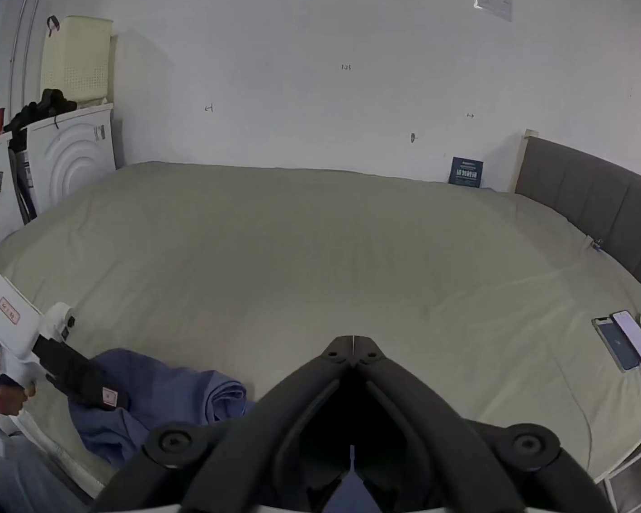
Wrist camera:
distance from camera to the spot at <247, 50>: 88.1 centimeters
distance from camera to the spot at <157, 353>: 29.7 centimeters
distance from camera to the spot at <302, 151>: 112.2 centimeters
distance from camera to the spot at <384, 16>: 74.6 centimeters
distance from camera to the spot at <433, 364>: 30.4 centimeters
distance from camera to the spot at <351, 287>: 43.0 centimeters
